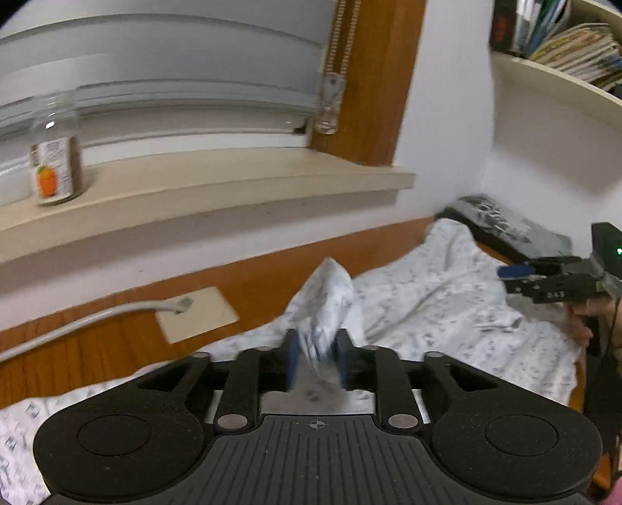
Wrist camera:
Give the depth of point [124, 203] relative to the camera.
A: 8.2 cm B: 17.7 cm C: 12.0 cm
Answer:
B
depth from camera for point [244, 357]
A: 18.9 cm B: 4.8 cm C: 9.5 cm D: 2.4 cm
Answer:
C
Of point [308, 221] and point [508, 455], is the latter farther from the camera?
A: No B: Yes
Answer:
A
